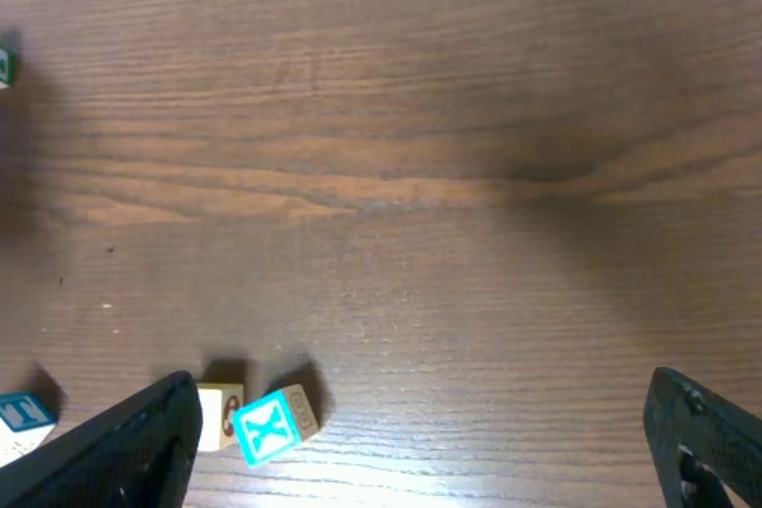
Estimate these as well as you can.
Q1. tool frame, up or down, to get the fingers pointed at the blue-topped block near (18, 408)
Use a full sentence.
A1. In the tool frame, the vertical direction toward the blue-topped block near (18, 408) is down.

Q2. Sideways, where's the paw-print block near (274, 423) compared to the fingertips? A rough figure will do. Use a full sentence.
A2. Relative to the jaws, the side-to-side position of the paw-print block near (274, 423) is 70 mm left.

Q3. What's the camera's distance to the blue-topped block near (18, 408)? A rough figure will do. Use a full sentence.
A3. The estimated depth of the blue-topped block near (18, 408) from the camera is 283 mm.

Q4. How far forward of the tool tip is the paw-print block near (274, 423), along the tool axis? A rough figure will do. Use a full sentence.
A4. The approach-axis offset between the TCP and the paw-print block near (274, 423) is 112 mm.

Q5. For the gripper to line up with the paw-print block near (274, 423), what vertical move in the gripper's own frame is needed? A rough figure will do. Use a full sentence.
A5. Relative to where the jaws point in the wrist view, the paw-print block near (274, 423) is 118 mm down.

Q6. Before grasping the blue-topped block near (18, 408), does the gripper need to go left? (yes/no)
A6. Yes

